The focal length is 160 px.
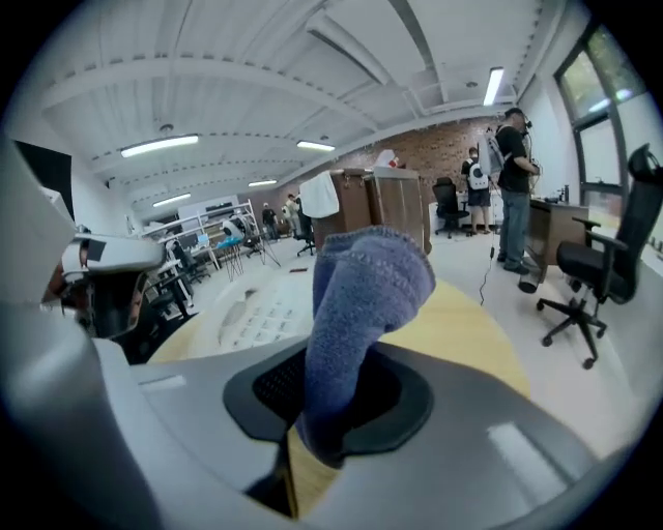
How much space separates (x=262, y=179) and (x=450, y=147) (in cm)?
564.1

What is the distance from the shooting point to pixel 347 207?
0.81m

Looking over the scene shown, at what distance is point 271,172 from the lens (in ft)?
15.66

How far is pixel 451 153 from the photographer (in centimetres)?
254.4

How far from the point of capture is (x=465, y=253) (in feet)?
5.62

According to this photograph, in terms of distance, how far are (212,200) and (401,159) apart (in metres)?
5.64

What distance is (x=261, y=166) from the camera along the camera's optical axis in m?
4.20

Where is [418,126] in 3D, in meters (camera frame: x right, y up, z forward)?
(1.964, 3.106, 2.714)

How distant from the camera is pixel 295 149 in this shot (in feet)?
12.56

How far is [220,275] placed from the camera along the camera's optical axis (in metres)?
3.19

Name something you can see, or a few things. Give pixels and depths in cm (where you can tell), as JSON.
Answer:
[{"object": "round wooden table", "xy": [471, 322]}, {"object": "blue cloth", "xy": [363, 290], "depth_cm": 6.1}, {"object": "white phone", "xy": [256, 308]}]

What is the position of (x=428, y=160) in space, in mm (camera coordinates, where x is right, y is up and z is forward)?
(2169, 2270, 2907)

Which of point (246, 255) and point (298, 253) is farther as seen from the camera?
point (246, 255)

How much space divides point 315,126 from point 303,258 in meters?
3.03

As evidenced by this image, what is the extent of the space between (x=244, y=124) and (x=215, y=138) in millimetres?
658

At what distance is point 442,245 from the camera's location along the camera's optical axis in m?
2.13

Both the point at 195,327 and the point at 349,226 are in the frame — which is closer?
the point at 195,327

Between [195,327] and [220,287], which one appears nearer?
[195,327]
